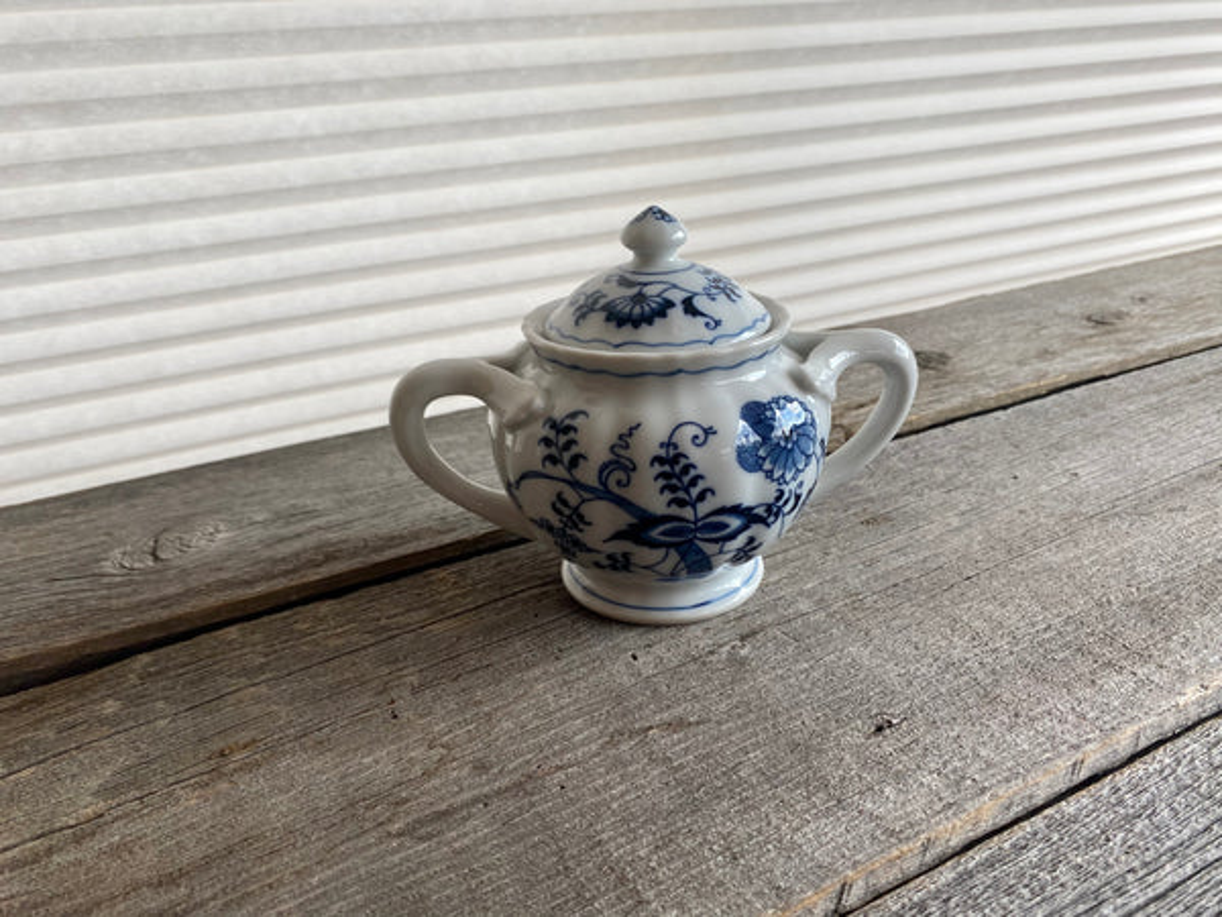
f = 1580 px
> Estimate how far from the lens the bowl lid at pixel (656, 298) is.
48.4 cm
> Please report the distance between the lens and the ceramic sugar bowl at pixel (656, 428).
47.3 cm
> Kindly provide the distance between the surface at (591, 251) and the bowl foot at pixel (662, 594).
30.0 cm
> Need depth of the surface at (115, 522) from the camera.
62.1 cm
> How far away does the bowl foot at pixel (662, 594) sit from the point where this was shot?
52.2 cm
